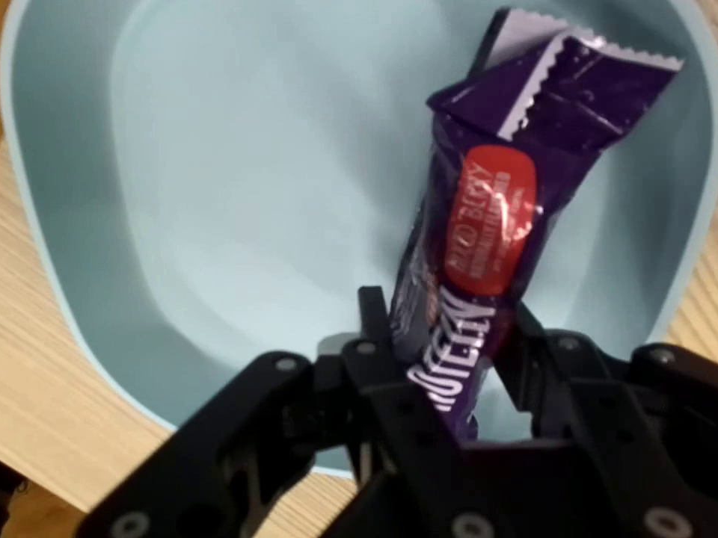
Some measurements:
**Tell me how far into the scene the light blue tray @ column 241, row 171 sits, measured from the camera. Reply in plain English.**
Roughly 7.1 inches.

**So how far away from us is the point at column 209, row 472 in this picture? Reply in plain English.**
About 3.5 inches from the camera.

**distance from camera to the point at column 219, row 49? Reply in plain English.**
Around 6.3 inches.

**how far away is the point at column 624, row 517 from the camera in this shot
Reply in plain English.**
2.9 inches or so.

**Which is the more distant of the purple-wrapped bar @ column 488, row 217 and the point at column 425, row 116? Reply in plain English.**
The point at column 425, row 116 is more distant.

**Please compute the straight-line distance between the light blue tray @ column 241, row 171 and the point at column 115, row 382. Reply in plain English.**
Around 3.6 inches, point to point.

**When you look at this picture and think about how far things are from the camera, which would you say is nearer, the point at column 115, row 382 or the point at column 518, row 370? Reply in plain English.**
The point at column 518, row 370 is closer.

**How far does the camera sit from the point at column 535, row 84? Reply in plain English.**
Its depth is about 4.5 inches.

